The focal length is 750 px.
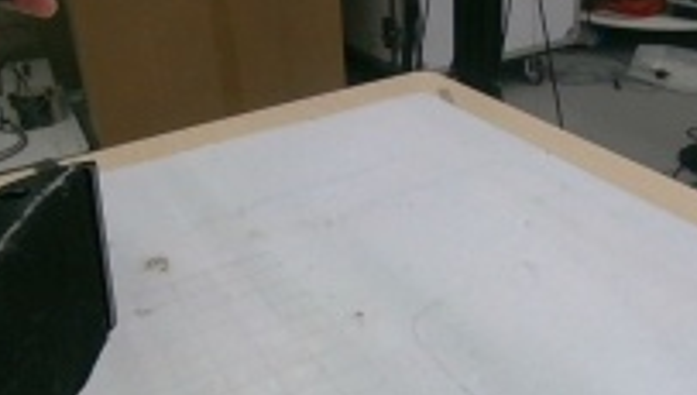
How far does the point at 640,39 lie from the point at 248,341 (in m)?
2.970

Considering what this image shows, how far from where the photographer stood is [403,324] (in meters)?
0.447

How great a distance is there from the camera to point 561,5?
2.597 meters

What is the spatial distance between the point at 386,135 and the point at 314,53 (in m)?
1.532

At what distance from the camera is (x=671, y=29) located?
2.930 meters

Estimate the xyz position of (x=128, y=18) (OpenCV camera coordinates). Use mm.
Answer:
(-579, -472, 1950)

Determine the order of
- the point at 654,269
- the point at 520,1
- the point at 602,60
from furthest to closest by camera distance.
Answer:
the point at 602,60, the point at 520,1, the point at 654,269

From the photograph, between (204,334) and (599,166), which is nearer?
(204,334)

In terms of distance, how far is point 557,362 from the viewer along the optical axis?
0.410 metres

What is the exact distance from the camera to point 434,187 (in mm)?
603

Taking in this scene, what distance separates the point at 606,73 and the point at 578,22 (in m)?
0.217

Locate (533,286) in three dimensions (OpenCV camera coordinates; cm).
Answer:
(11.7, 5.6, 47.3)

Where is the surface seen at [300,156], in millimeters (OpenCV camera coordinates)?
(-43, -38, 675)

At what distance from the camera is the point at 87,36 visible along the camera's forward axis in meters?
1.938

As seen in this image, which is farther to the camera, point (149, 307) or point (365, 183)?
point (365, 183)

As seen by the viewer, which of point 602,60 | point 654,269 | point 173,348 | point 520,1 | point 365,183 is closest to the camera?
point 173,348

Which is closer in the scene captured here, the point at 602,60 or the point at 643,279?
the point at 643,279

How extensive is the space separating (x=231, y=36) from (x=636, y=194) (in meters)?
1.648

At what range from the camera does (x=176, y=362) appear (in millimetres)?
432

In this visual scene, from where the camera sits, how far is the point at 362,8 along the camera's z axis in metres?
2.460

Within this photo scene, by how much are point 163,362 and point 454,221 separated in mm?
233

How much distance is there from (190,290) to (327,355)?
11.8cm

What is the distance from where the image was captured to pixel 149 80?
6.702 ft
